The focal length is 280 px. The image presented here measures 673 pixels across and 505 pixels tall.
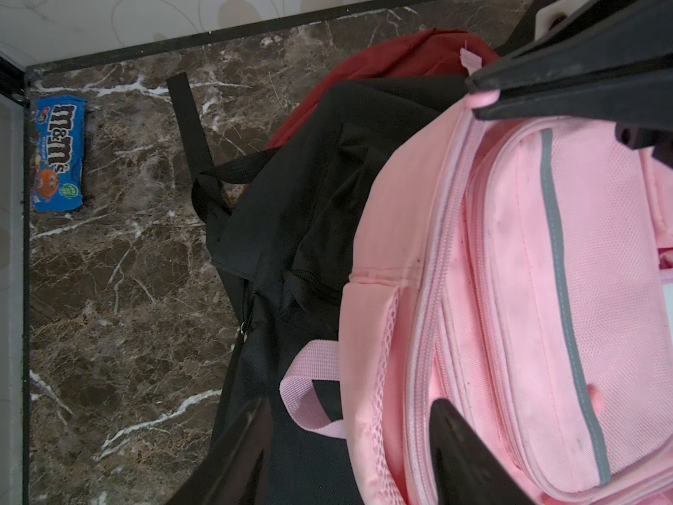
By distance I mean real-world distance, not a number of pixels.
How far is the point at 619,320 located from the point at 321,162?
247mm

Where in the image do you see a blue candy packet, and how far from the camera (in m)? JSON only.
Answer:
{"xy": [59, 152], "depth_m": 0.342}

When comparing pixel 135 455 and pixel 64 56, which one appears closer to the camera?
pixel 135 455

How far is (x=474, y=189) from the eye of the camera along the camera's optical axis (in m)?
0.137

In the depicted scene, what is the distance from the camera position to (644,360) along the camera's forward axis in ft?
0.558

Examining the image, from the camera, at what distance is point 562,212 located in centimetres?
15.3

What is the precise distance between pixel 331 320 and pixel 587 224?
0.613 feet

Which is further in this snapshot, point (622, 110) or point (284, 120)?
point (284, 120)

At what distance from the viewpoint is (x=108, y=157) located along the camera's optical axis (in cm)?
35.8

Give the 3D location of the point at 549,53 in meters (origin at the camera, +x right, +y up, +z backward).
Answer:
(0.077, 0.067, -0.098)

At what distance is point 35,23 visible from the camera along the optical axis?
35.3 centimetres

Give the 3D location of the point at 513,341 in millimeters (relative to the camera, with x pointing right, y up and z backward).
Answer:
(95, -44, -147)

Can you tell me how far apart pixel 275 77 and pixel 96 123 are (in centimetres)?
23.1

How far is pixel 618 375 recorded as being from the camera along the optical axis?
168mm

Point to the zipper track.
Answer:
(433, 306)

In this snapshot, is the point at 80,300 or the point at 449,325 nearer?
the point at 449,325

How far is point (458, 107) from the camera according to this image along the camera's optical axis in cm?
12.4

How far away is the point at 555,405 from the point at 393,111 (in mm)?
247

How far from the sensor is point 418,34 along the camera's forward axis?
0.304 meters
